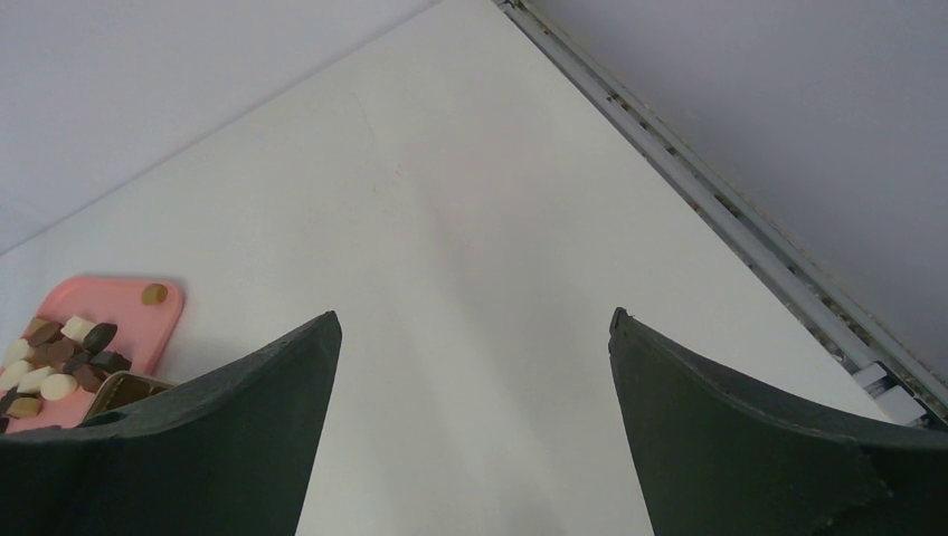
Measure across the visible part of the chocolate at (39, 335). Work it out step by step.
Real size ≈ 4.1 cm
Endpoints: (27, 341), (61, 327)
Size in the image = sqrt((61 - 27)^2 + (341 - 327)^2) = 37 px
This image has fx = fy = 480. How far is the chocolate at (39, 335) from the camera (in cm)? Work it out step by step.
Distance = focal length * real size / size in the image = 480 * 4.1 / 37 = 53.2 cm
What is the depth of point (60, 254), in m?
0.637
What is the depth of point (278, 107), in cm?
64.6
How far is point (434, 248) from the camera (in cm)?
46.9
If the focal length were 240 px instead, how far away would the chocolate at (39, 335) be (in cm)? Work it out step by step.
Distance = focal length * real size / size in the image = 240 * 4.1 / 37 = 26.6 cm
